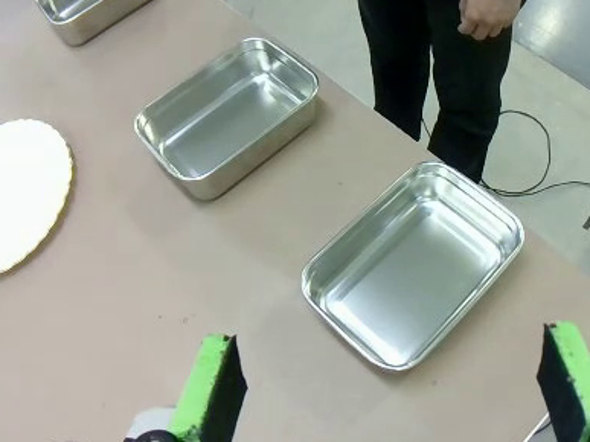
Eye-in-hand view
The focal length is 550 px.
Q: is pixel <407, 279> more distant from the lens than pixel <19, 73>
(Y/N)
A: N
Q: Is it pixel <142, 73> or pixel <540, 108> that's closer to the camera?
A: Pixel <142, 73>
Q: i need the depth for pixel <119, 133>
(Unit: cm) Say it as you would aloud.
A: Sixty-four centimetres
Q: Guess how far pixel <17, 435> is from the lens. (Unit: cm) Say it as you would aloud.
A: Forty-eight centimetres
